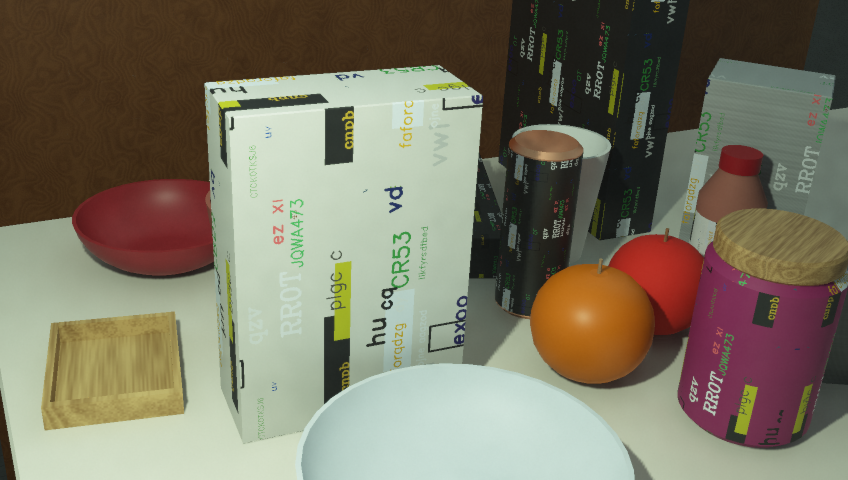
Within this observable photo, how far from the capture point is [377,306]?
1.905ft

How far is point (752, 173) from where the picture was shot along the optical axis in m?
0.719

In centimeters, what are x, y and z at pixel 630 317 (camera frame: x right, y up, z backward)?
(13.1, -4.9, -62.2)

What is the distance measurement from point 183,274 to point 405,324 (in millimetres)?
250

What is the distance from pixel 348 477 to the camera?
0.545m

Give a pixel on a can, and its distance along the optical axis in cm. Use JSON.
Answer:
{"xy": [536, 215], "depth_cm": 69.0}

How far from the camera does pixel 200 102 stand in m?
1.112

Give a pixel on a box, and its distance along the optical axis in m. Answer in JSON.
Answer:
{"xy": [337, 233], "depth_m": 0.548}

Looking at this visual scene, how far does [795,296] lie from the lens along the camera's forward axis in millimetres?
553

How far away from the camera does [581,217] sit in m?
0.793

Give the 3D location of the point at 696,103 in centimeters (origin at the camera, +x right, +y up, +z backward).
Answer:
(40.5, 20.3, -145.1)

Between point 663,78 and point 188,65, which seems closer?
point 663,78

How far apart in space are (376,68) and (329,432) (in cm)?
71.4

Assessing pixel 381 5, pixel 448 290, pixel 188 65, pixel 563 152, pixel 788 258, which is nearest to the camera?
pixel 788 258

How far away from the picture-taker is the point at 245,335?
0.553 m

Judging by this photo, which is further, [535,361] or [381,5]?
[381,5]

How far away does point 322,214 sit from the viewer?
0.539 m

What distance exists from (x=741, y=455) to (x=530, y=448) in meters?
0.134

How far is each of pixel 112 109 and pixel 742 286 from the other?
29.52 inches
